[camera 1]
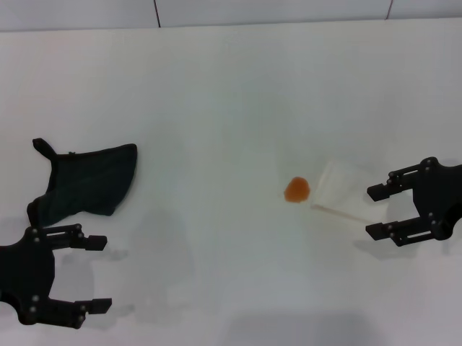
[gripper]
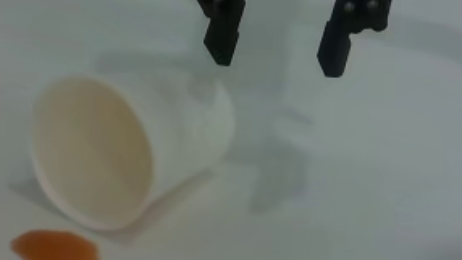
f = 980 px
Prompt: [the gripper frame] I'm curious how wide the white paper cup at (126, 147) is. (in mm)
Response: approximately 67mm

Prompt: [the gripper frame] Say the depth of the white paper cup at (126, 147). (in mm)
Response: approximately 461mm

